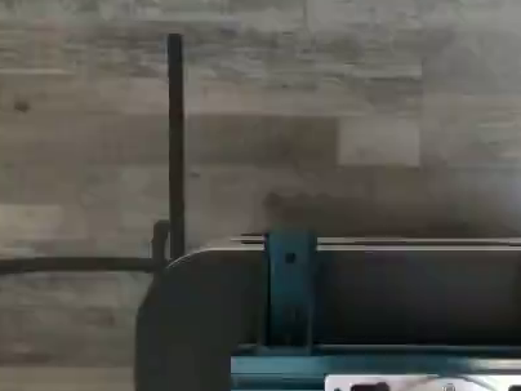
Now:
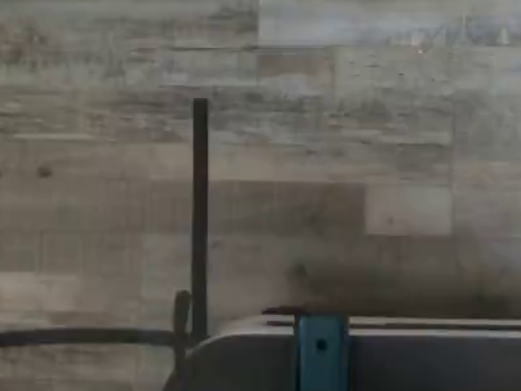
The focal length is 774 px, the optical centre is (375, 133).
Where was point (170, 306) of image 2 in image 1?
[149, 235]
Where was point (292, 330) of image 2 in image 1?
[263, 247]
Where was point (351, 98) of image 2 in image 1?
[323, 33]
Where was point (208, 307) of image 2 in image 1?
[186, 234]
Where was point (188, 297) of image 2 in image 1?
[167, 226]
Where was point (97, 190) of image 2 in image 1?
[74, 123]
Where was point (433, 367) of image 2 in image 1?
[397, 278]
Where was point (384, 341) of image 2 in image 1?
[351, 255]
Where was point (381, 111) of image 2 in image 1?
[352, 46]
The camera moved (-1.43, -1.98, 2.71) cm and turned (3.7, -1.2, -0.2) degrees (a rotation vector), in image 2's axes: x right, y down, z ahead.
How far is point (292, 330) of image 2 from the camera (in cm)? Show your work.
In image 1: (263, 247)
Lens distortion: small
With the camera's turn undone = (263, 247) rotated by (-3.7, 1.2, 0.2) degrees = (278, 298)
Parallax in y = 298 - 330 = -32 px
Pixels from centre = 298 - 133 = 165 px
Depth = (focal length * move down - pixels from centre * move ahead) / parallax = (774 * (-1.98) - 165 * 2.71) / (-32) = (-1532.52 - 447.15) / (-32) = -1979.67 / (-32) = 61.9 cm
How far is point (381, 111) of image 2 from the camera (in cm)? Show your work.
In image 1: (352, 46)
Lens distortion: small
With the camera's turn undone = (352, 46) rotated by (-3.7, 1.2, 0.2) degrees = (369, 96)
Parallax in y = 96 - 111 = -15 px
Pixels from centre = 96 - 133 = -37 px
Depth = (focal length * move down - pixels from centre * move ahead) / parallax = (774 * (-1.98) - (-37) * 2.71) / (-15) = (-1532.52 - (-100.27)) / (-15) = -1432.25 / (-15) = 95.5 cm
